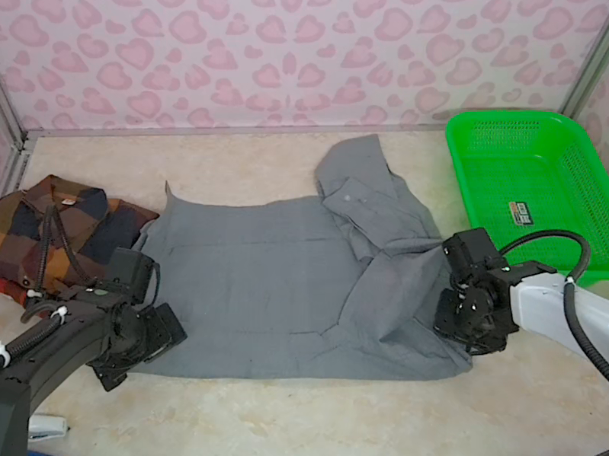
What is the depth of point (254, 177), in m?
1.156
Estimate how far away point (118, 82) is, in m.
1.166
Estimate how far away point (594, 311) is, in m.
0.554
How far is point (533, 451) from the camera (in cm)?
82.0
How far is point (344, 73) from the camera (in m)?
1.153
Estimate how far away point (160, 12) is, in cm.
105.1
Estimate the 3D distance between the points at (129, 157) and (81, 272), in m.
0.396
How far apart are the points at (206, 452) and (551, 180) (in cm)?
83.2
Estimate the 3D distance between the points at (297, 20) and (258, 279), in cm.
48.3
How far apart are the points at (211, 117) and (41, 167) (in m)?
0.370
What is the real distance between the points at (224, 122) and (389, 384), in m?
0.637
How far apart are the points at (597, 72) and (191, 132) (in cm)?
82.4
